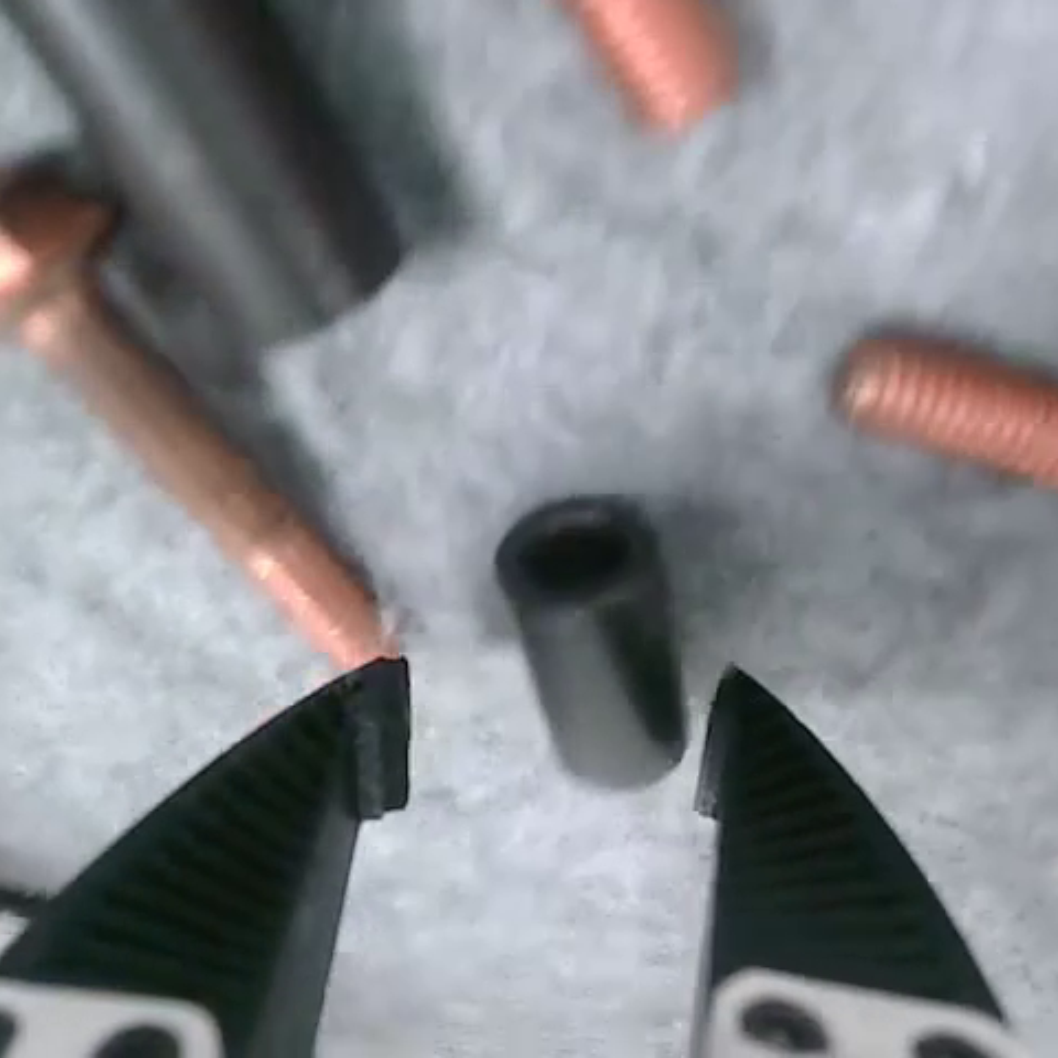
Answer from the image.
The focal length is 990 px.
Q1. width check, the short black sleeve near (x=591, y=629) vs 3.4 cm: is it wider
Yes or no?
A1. No.

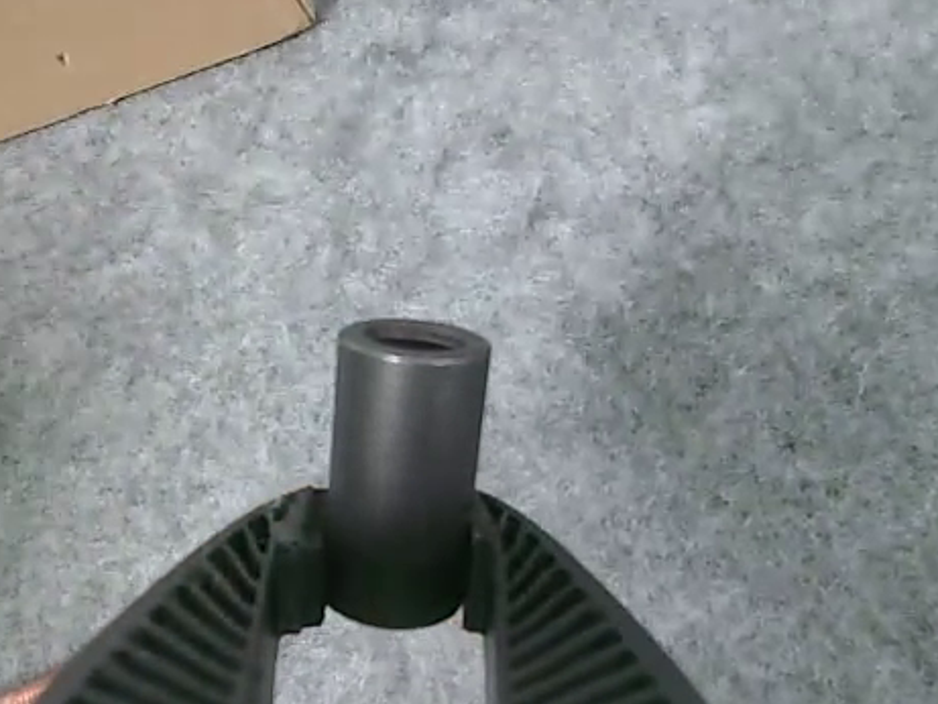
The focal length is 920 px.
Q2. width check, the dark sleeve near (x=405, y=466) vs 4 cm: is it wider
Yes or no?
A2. No.

